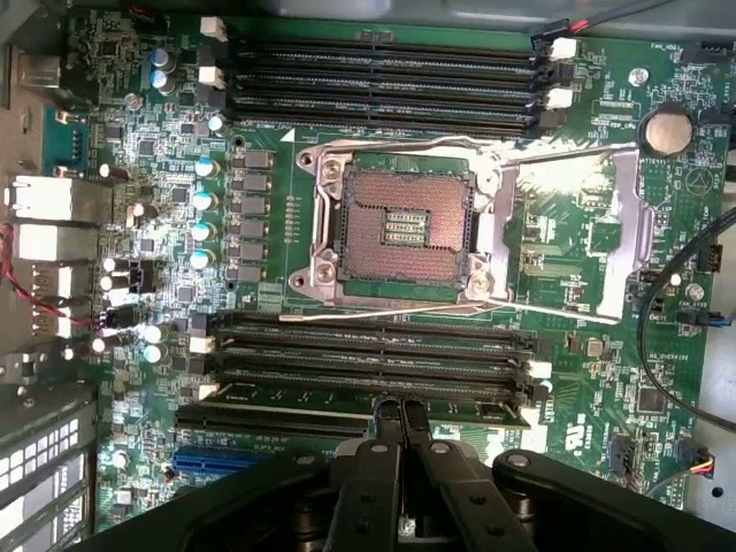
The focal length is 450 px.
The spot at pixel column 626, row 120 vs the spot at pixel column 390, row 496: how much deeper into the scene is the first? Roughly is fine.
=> It's 0.12 m deeper.
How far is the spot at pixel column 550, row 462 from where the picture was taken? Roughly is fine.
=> 0.10 m, roughly.
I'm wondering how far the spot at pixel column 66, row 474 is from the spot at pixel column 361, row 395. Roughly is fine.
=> That's roughly 0.14 m.
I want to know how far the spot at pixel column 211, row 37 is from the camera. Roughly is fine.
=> I'd estimate 0.21 m.
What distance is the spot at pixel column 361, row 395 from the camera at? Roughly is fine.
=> Around 0.21 m.
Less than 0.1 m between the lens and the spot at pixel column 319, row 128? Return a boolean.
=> False
